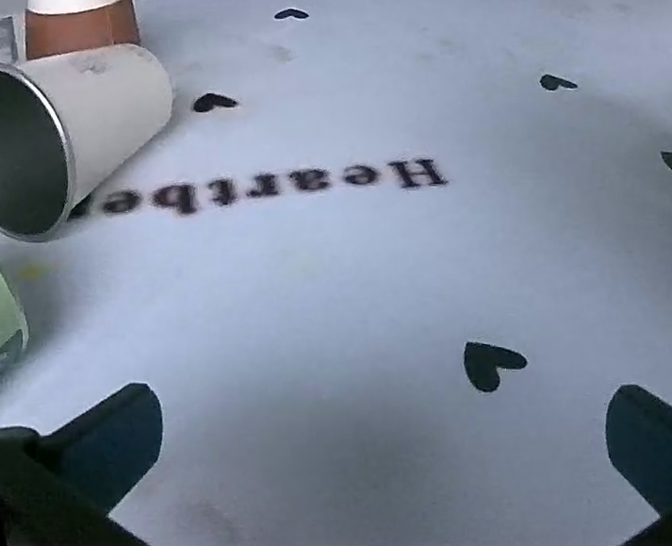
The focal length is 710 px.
1. Where in the image do you see the white table, and how far from the camera (in centimeters)?
x=349, y=276, 28.2 centimetres
2. Distance of the cream steel-lined cup from the lens?
25.7 centimetres or so.
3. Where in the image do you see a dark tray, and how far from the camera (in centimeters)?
This photo doesn't show any dark tray.
